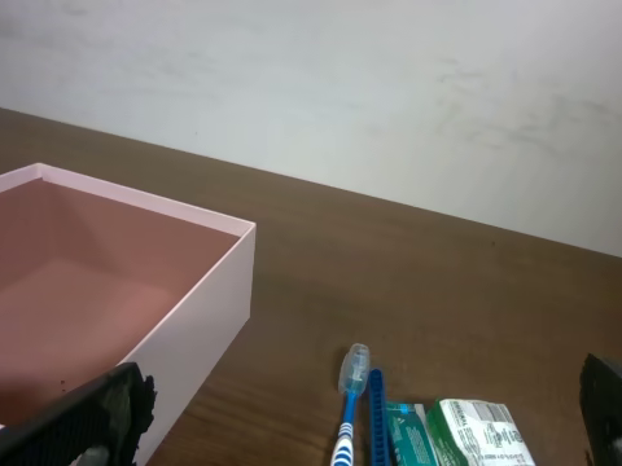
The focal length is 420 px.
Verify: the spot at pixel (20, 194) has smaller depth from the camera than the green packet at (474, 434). no
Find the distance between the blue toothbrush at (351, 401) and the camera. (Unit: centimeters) It's 29.6 centimeters away.
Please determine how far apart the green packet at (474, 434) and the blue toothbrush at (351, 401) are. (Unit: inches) About 3.4 inches apart.
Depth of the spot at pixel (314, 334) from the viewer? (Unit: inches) Somewhere near 14.3 inches.
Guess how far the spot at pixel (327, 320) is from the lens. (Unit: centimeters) The depth is 38.2 centimeters.
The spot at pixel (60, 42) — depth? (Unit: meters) Looks like 0.660 meters.
